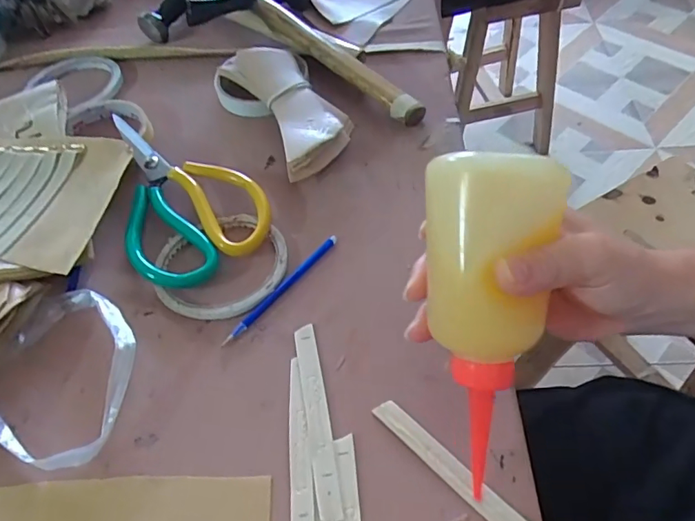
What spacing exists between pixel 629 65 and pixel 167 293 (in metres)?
1.57

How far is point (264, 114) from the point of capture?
17.83 inches

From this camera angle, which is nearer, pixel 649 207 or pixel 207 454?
pixel 207 454

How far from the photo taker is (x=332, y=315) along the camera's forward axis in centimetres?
33.8

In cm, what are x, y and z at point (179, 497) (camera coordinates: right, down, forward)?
(-9.1, 12.9, 27.9)

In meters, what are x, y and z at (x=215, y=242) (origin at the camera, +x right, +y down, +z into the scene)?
(-0.095, -0.013, 0.370)

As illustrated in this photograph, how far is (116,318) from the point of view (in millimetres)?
325

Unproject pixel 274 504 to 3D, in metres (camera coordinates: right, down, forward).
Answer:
(-0.039, 0.130, 0.274)

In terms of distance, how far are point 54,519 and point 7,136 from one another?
1.076ft

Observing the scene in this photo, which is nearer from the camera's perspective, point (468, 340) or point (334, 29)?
point (468, 340)

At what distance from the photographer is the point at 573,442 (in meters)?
0.37

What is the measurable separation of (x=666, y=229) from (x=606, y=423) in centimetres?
37.0

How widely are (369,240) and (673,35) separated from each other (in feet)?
5.40

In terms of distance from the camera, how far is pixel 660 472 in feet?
1.14

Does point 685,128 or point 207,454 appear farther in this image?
point 685,128

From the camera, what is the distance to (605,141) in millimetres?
1324

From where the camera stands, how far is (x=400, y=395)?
11.94 inches

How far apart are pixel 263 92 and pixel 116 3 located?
29.1 centimetres

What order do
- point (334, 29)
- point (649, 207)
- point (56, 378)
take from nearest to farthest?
point (56, 378), point (334, 29), point (649, 207)

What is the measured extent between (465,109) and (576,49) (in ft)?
2.01

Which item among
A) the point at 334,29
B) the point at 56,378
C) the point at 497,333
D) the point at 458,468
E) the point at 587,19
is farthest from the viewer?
the point at 587,19

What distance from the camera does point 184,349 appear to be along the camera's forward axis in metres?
0.33

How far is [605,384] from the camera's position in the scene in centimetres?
43.2
